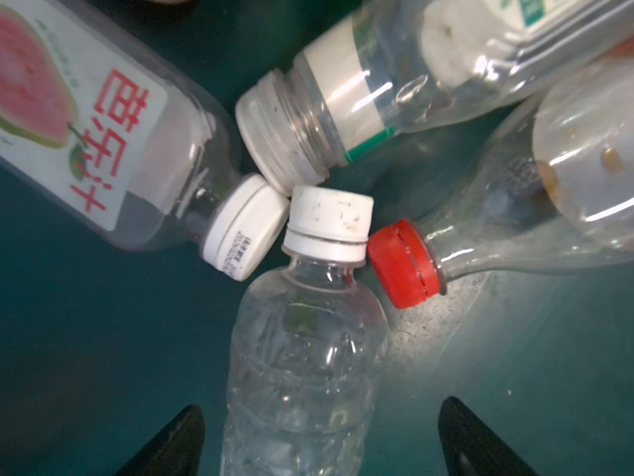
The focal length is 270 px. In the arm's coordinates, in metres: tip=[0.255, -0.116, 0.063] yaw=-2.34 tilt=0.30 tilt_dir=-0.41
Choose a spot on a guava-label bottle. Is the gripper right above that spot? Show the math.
Guava-label bottle: pixel (64, 115)
Going straight down, the gripper lands at: (324, 341)
Error right in the image ≈ -0.082 m
Error up in the image ≈ 0.096 m
Image right, in the arm's axes = (cos(yaw), sin(yaw)) = (cos(-2.34), sin(-2.34)) = (-0.696, -0.718)
Image up, in the arm's axes = (-sin(yaw), cos(yaw)) = (0.718, -0.696)
Move = error right · image right + error up · image up = -0.082 · (-0.696, -0.718) + 0.096 · (0.718, -0.696) = (0.126, -0.008) m
Goal = tip + move = (0.255, -0.116) + (0.126, -0.008) = (0.381, -0.124) m
Distance to move = √(0.126² + (-0.008)²) = 0.126 m
Lined up (within 0.02 m)? 0.126 ≥ 0.02, so no
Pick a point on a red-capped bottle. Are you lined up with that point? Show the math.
Red-capped bottle: pixel (558, 185)
Going straight down, the gripper lands at: (324, 341)
Error right in the image ≈ 0.074 m
Error up in the image ≈ 0.073 m
Image right, in the arm's axes = (cos(yaw), sin(yaw)) = (cos(-2.34), sin(-2.34)) = (-0.696, -0.718)
Image up, in the arm's axes = (-sin(yaw), cos(yaw)) = (0.718, -0.696)
Move = error right · image right + error up · image up = 0.074 · (-0.696, -0.718) + 0.073 · (0.718, -0.696) = (0.001, -0.104) m
Goal = tip + move = (0.255, -0.116) + (0.001, -0.104) = (0.256, -0.220) m
Distance to move = √(0.001² + (-0.104)²) = 0.104 m
Lined up (within 0.02 m)? 0.104 ≥ 0.02, so no
